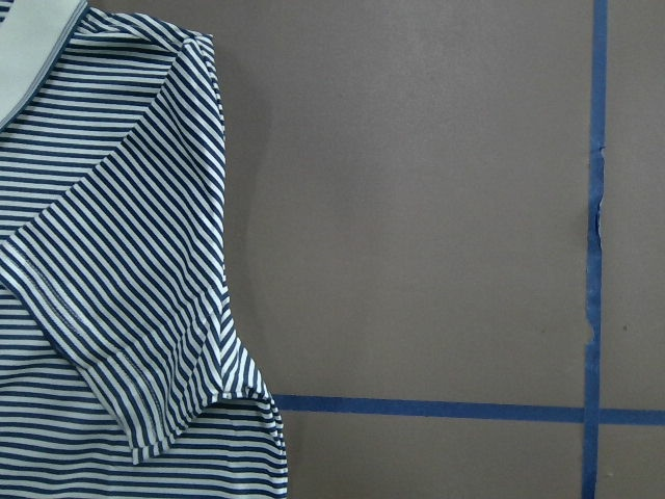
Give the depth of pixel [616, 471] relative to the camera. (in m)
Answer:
Pixel [616, 471] sits about 0.308 meters away.
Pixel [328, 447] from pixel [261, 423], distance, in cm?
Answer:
About 4.6 centimeters, straight-line.
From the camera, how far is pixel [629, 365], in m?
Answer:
It's about 0.314 meters away.
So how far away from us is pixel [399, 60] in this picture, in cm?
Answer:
32.3 centimeters, roughly.
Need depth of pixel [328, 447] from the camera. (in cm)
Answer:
Around 30.2 centimeters.
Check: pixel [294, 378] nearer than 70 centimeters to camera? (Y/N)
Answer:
Y
